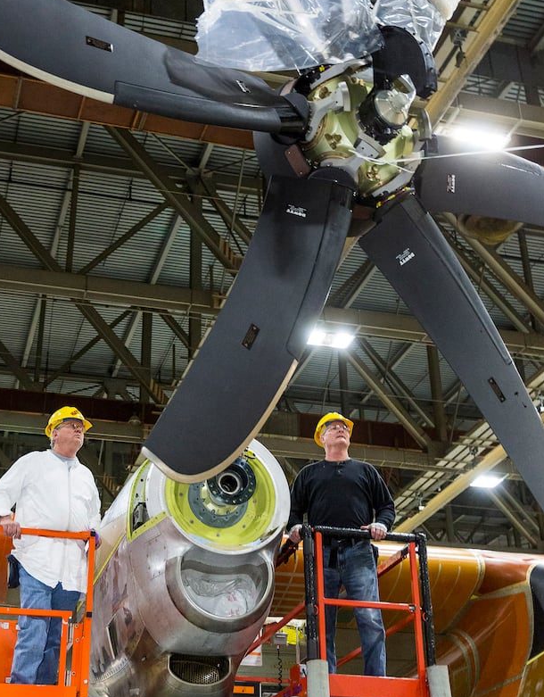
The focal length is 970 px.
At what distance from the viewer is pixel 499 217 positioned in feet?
21.9

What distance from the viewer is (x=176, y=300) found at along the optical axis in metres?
15.7

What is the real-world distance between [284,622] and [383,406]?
18.1 m

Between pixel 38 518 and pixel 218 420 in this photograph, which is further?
pixel 38 518

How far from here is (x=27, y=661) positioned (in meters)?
6.10

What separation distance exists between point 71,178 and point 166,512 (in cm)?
1182

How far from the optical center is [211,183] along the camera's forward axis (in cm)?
1658

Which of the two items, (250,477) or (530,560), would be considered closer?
(250,477)

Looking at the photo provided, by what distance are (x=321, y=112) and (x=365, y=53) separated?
415mm

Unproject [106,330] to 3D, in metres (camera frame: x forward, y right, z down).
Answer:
(17.03, -2.90, -0.31)

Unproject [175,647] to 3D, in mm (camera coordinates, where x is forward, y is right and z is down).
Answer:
(6218, -615, 1896)

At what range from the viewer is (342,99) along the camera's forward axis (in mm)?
5715

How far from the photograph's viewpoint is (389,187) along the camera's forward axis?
612 cm

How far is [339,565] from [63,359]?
1688 cm

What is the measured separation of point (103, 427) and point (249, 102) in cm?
1438

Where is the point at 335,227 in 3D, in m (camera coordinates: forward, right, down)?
(5.84, 0.38, -0.73)

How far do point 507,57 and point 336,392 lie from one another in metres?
12.4

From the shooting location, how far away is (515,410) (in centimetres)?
635

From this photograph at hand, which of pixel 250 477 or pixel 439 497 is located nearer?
pixel 250 477

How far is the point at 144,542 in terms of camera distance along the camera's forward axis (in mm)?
6344

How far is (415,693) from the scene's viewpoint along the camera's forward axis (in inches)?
244

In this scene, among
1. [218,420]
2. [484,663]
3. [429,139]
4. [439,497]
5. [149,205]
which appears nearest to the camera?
[218,420]

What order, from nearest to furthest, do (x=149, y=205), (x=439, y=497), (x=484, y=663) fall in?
(x=484, y=663) < (x=149, y=205) < (x=439, y=497)
